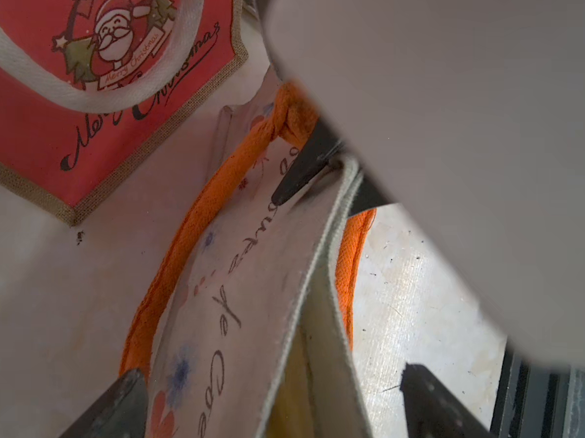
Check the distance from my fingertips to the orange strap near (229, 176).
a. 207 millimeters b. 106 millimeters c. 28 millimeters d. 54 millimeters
b
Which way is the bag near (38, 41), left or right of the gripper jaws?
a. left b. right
a
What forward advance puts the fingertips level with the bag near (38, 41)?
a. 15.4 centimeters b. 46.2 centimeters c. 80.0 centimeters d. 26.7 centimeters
a
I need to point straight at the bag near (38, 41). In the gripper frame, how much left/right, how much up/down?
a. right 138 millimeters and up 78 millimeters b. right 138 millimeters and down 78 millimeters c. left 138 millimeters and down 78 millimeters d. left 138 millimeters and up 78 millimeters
d
